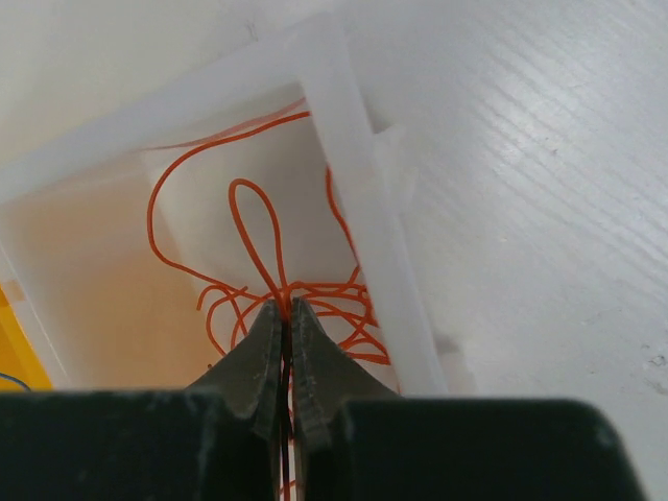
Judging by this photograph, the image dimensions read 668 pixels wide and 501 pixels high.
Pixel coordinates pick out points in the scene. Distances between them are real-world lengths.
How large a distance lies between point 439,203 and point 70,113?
6.60 inches

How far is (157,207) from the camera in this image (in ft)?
0.624

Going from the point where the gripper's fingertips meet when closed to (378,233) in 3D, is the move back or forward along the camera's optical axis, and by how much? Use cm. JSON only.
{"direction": "back", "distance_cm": 4.9}

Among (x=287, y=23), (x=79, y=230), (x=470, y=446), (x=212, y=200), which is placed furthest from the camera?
(x=212, y=200)

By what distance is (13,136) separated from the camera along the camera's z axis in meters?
0.202

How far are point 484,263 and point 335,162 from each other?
0.101 m

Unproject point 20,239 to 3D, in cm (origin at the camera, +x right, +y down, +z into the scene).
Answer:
(-9.4, -0.3, 12.4)

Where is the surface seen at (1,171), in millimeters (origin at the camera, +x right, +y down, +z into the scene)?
(-92, -22, 114)

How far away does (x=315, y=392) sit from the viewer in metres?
0.074

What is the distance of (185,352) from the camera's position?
18.6 centimetres

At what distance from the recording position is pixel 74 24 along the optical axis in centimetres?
18.1

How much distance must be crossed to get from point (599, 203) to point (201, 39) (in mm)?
159

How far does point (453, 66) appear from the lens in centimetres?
16.0

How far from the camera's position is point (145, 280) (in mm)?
174

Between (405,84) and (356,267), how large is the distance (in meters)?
0.071

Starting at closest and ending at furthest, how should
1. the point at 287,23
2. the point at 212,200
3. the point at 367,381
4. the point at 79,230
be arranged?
the point at 367,381 < the point at 79,230 < the point at 287,23 < the point at 212,200

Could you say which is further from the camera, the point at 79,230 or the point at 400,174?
the point at 400,174

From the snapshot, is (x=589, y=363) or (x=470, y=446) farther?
(x=589, y=363)

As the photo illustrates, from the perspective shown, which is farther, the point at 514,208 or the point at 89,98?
the point at 89,98

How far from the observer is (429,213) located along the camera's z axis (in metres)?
0.175

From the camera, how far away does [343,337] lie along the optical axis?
0.634 feet

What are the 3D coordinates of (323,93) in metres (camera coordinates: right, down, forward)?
(-0.003, -0.032, 0.091)

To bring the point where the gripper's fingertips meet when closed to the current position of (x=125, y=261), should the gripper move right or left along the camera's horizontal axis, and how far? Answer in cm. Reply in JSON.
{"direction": "left", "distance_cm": 6.3}

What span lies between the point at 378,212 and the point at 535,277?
0.102m

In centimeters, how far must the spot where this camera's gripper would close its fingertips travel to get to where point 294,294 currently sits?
4.5

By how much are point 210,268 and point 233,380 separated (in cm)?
12.4

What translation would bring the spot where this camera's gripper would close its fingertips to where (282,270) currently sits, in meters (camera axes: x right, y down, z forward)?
(-0.005, -0.009, 0.041)
